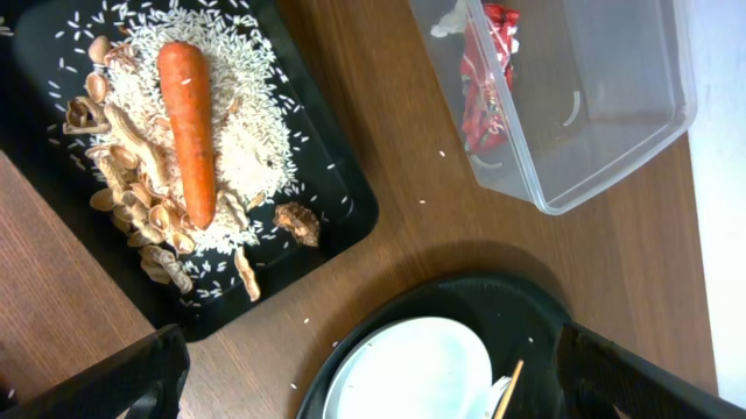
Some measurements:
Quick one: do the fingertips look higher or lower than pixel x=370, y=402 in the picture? higher
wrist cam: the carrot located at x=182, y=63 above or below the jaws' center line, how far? 5.0 centimetres up
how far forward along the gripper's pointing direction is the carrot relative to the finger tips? 19.5 centimetres
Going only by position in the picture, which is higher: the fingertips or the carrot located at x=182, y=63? the carrot located at x=182, y=63
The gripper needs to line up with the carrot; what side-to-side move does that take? 12.7 centimetres to the left
